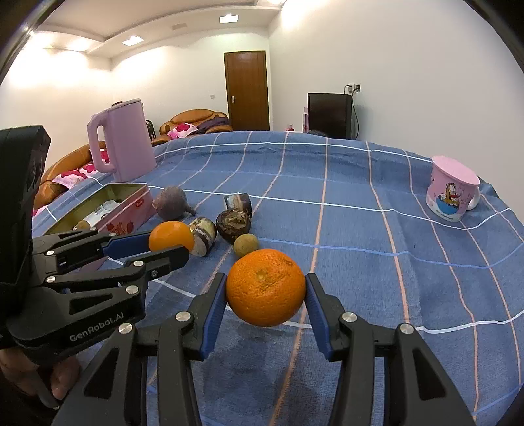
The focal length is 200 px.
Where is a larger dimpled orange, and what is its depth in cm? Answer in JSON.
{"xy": [266, 288], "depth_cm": 9.8}
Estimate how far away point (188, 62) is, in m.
2.924
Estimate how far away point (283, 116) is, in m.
3.340
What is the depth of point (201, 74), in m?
3.149
